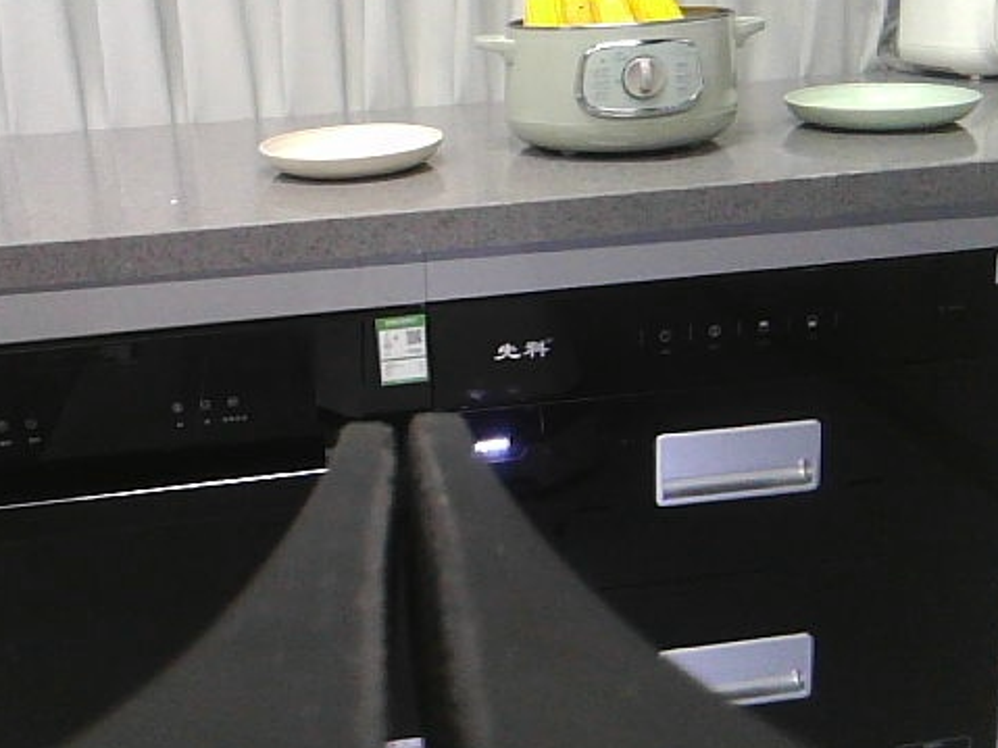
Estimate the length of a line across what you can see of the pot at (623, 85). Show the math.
Actual span: about 12.0 cm
Endpoints: (619, 25), (629, 150)
Span in the image = sqrt((629 - 619)^2 + (150 - 25)^2) = 125 px
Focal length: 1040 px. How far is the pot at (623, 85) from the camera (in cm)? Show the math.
Distance = focal length * actual span / span in the image = 1040 * 12.0 / 125 = 99.8 cm
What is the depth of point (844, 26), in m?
1.55
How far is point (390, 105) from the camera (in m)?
1.51
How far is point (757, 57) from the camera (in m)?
1.55
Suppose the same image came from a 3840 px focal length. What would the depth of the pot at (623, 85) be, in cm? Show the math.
Distance = focal length * actual span / span in the image = 3840 * 12.0 / 125 = 368.6 cm
